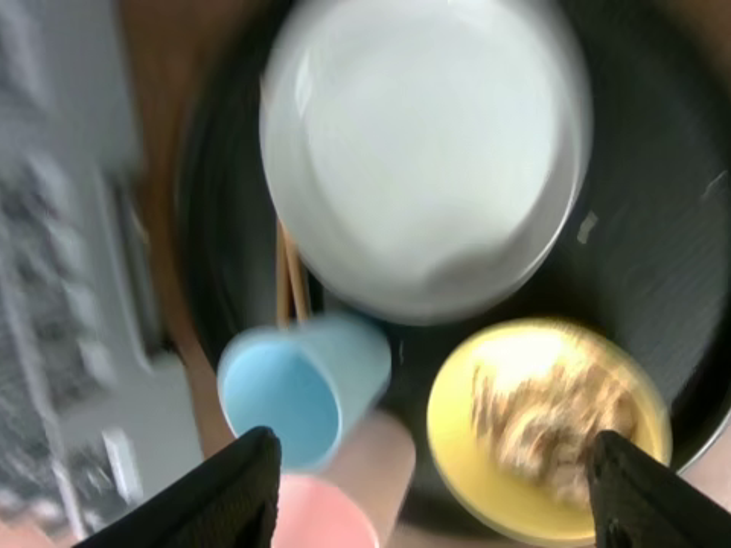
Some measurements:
Input: Of the two upright gridlines in a rule-of-thirds overlay, which one, left or right, is closer to the black tray at <660, 271>?
Output: right
Input: If you had to nudge the light-blue cup at <335, 349> into the gripper's reach, which direction, right or left, in the camera frame would you nudge it?
Output: right
